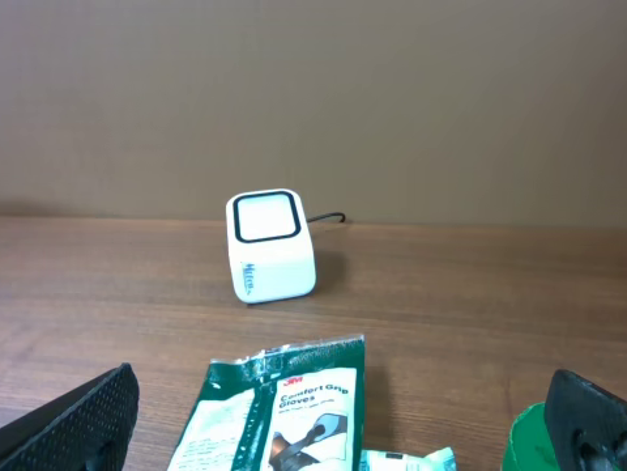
Looking at this photo, would you say pixel [618, 336] is nearer to the camera than pixel [9, 208]? Yes
What's the depth to pixel [417, 425]? Approximately 0.306 metres
By how much does the camera's distance to pixel [331, 114] exceed its distance to pixel [32, 394]? Approximately 0.212 metres
